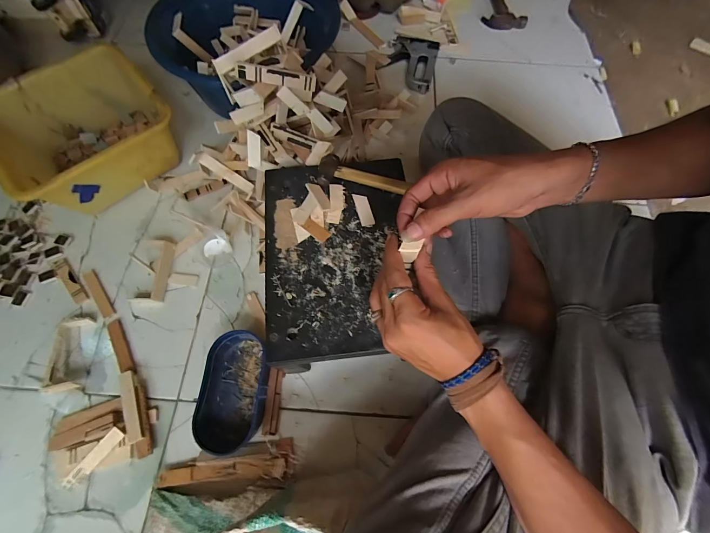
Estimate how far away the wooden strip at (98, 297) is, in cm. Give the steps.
Edges: (85, 271), (111, 318)
Actual size: about 9.0 cm
Size in the image = sqrt((111 - 85)^2 + (318 - 271)^2) = 54 px
Focal length: about 320 px
Distance = focal length * actual size / size in the image = 320 * 9.0 / 54 = 53.3 cm
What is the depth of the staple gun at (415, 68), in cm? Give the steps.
Edges: (430, 40), (412, 91)
Actual size: about 12.5 cm
Size in the image = sqrt((430 - 412)^2 + (91 - 40)^2) = 54 px
Distance = focal length * actual size / size in the image = 320 * 12.5 / 54 = 74.1 cm
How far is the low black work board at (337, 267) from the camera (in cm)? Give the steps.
Edges: (301, 165), (301, 368)
Actual size: about 26.8 cm
Size in the image = 368 - 165 = 203 px
Distance = focal length * actual size / size in the image = 320 * 26.8 / 203 = 42.2 cm
